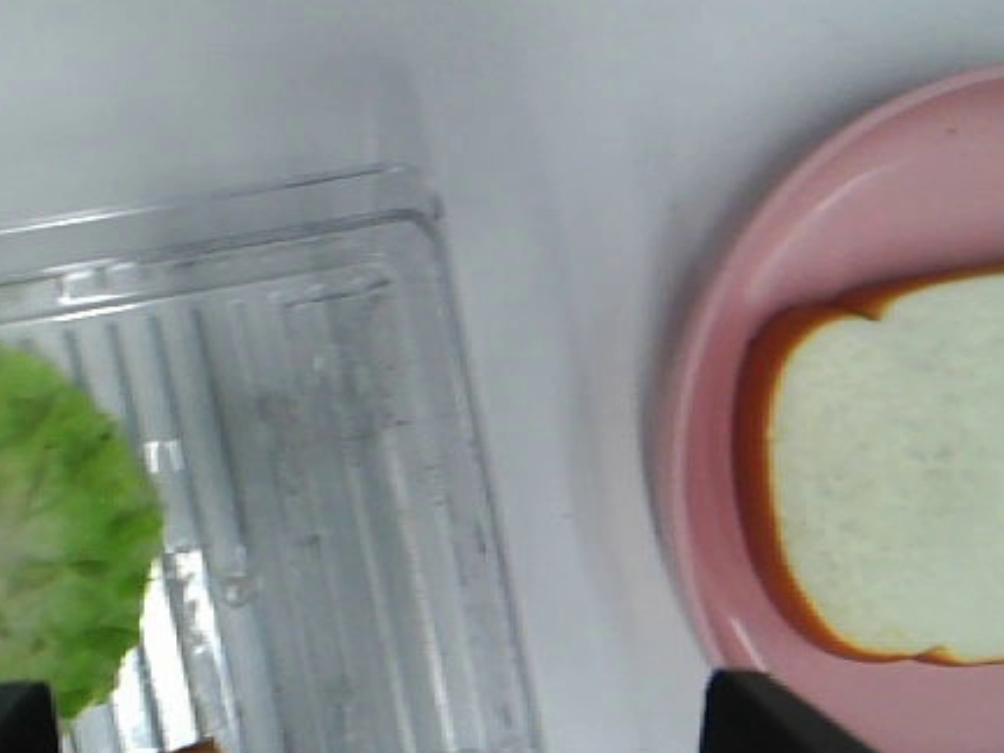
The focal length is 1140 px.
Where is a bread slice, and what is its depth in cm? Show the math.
Pixel: (928, 426)
Edges: (928, 280), (928, 658)
Span in pixels = 658 - 280 = 378 px
Real span ≈ 9.8 cm
Depth = focal length × real span / span in pixels = 1140 × 9.8 / 378 = 29.6 cm
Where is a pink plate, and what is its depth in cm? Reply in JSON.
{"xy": [991, 163], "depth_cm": 30.9}
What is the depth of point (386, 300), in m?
0.305
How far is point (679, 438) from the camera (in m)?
0.297
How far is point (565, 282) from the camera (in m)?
0.310
